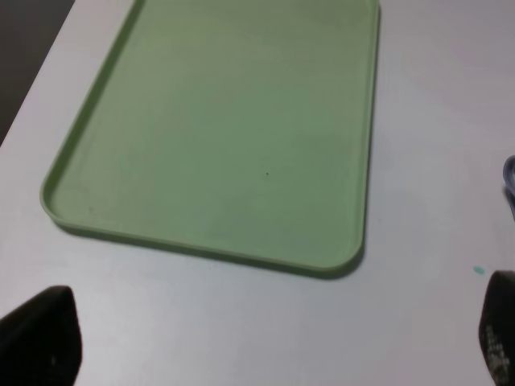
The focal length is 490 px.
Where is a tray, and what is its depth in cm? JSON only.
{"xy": [224, 121], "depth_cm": 47.0}
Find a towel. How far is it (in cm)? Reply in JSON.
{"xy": [508, 180], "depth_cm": 43.3}
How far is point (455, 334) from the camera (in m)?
0.365
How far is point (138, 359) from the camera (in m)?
0.344
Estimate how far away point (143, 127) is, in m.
0.462
